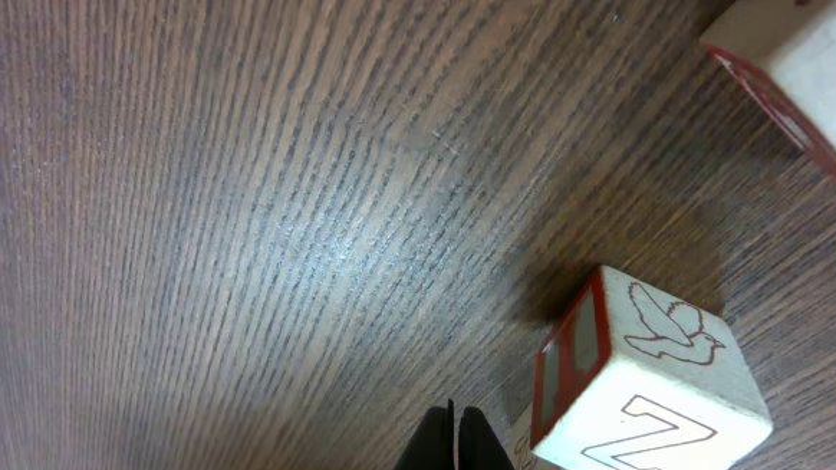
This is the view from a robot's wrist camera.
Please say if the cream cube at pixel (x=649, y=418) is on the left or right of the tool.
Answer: Right.
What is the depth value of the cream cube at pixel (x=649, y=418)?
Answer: 0.078 metres.
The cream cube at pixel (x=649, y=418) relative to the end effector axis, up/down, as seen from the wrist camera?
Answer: 0.014 metres up.
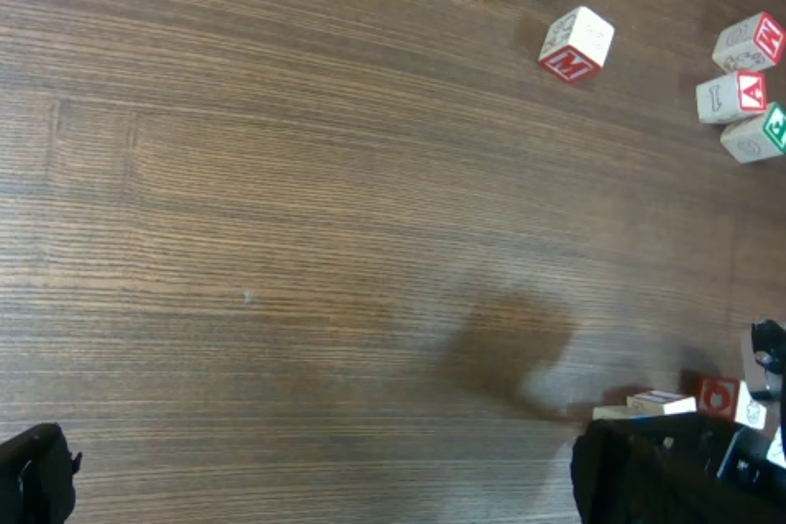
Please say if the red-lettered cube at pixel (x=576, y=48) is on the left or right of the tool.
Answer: Right.
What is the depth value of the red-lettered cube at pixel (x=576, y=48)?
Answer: 0.338 metres.
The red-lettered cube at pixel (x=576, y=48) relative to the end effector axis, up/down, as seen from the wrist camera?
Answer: 0.047 metres up.
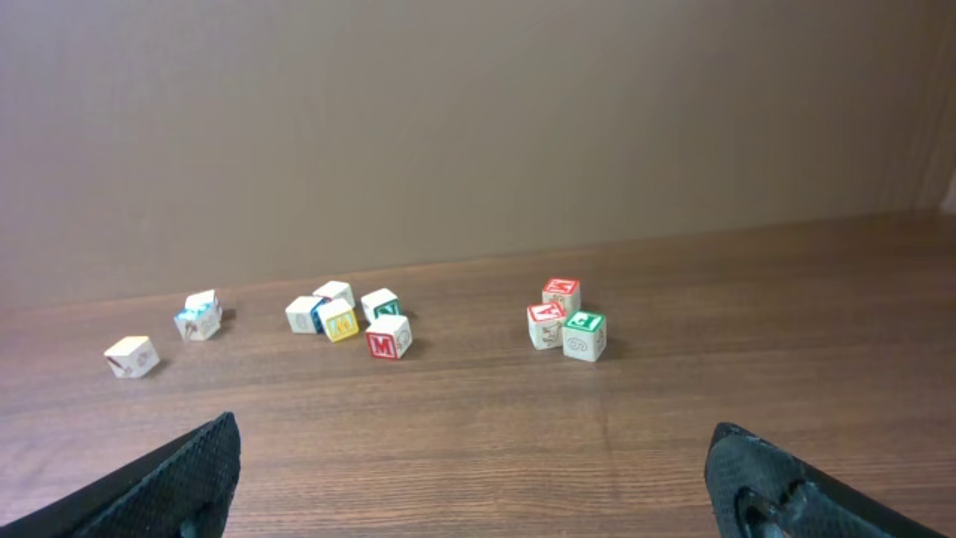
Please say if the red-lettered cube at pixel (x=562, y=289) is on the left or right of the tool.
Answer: Right.
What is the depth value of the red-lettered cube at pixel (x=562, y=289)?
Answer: 0.475 metres.
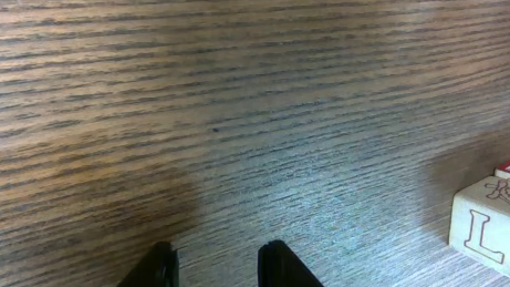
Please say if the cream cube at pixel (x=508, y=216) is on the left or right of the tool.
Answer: Right.
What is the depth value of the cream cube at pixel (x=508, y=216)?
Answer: 0.144 metres.
